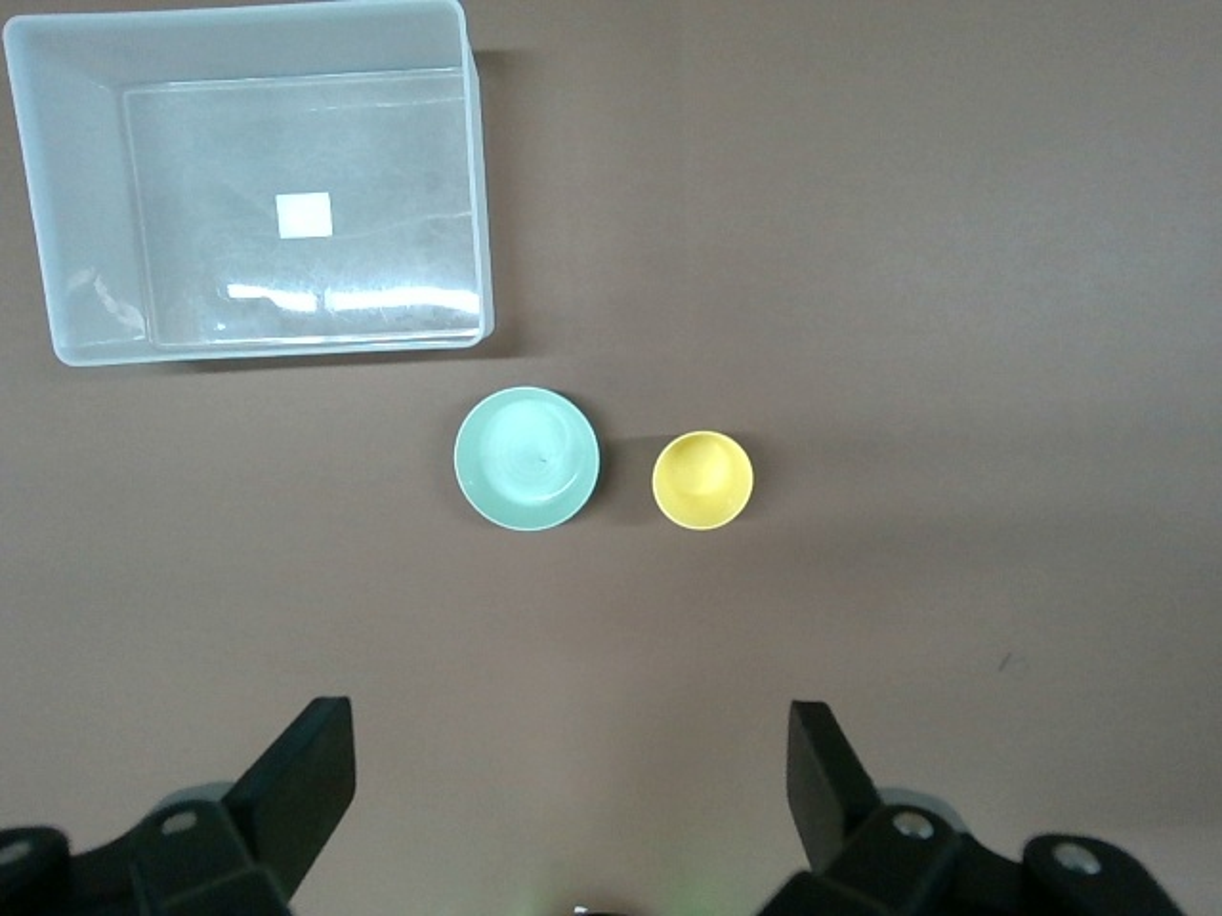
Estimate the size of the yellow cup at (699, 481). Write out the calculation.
Actual size ≈ 8.1 cm
Edge pixels: (652, 481), (753, 481)
Size in the image = 753 - 652 = 101 px
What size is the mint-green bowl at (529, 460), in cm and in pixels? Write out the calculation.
Actual size ≈ 12.5 cm
Edge pixels: (453, 459), (600, 459)
Size in the image = 600 - 453 = 147 px
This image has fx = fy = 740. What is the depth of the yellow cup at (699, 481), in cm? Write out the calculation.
Depth = focal length × actual size / size in the image = 740 × 8.1 / 101 = 59.3 cm
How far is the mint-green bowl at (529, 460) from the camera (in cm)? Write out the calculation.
Depth = focal length × actual size / size in the image = 740 × 12.5 / 147 = 62.9 cm
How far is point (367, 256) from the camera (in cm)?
62.5
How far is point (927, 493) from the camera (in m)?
0.654
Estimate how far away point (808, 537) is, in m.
0.661
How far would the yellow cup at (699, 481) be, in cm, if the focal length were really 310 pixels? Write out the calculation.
Depth = focal length × actual size / size in the image = 310 × 8.1 / 101 = 24.9 cm
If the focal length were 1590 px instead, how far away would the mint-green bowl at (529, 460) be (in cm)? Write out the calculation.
Depth = focal length × actual size / size in the image = 1590 × 12.5 / 147 = 135.2 cm
